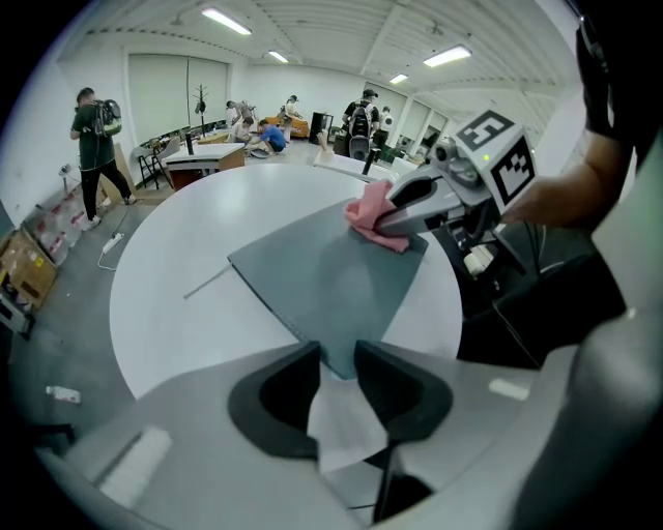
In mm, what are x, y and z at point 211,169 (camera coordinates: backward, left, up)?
(-1026, 1095, 835)

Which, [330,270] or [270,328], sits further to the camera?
[330,270]

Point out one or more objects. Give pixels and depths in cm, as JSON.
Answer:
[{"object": "grey notebook", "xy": [333, 278], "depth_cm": 14.9}, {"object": "thin stick", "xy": [207, 282], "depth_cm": 12.0}]

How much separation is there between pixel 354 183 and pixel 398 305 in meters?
0.308

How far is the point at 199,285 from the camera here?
11.6 cm

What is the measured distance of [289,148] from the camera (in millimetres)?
3638

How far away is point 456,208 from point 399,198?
0.240 ft

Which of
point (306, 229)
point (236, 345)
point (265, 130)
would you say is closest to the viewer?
point (236, 345)

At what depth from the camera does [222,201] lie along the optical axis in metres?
0.201

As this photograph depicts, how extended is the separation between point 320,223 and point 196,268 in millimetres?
151

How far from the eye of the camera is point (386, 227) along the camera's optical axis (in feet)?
0.590

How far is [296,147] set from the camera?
383.3 centimetres

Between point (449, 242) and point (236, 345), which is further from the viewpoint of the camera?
point (449, 242)

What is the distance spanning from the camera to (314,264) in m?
0.154

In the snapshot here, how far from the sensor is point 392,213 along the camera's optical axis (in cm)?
17.6

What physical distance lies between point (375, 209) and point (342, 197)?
147 millimetres

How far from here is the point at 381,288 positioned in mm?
157

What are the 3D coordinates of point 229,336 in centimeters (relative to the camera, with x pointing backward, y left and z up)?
(-9.8, 8.1, -5.5)
